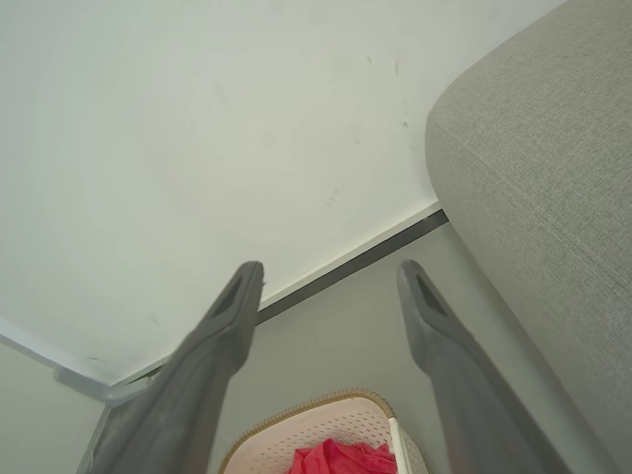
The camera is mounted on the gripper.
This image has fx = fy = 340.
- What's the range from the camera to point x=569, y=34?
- 32.7 cm
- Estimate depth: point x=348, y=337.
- 70.1 cm
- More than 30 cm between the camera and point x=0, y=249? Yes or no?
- Yes
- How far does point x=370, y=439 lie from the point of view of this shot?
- 49.1 cm
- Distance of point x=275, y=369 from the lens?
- 77.0 cm
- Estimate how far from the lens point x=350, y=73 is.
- 57.8 cm
